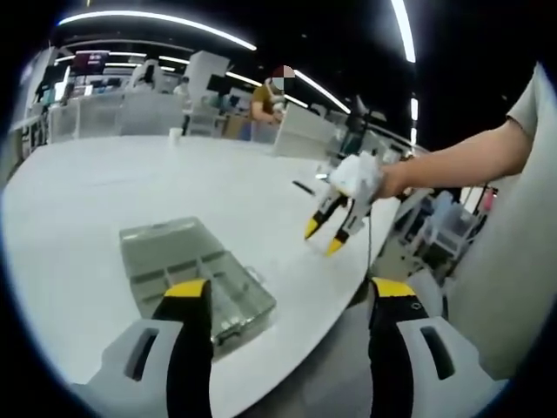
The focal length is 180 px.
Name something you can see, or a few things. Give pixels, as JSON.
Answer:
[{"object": "white table", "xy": [104, 197]}]

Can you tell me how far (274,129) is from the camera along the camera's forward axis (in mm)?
1584

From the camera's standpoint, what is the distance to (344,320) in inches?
10.60

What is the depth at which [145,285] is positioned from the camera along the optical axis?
0.173 m

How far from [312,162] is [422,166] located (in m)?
1.252

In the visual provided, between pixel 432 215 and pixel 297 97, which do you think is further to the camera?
pixel 297 97

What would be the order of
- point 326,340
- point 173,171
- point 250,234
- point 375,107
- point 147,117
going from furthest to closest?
point 375,107 > point 147,117 > point 173,171 > point 250,234 > point 326,340

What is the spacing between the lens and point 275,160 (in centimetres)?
109.9

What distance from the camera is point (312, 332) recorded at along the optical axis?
0.233m

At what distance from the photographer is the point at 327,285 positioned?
1.112ft

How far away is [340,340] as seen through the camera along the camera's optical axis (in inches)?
8.95

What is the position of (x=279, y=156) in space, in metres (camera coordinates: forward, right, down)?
(1.271, -0.042, -0.333)

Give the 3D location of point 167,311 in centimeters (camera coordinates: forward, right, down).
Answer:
(6.3, -5.6, 5.1)

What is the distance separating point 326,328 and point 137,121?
4.585 ft

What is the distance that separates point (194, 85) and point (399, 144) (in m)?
5.752

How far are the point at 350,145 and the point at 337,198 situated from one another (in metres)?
2.042

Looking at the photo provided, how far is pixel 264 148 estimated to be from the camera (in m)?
1.348

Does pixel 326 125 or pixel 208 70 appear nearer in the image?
pixel 326 125
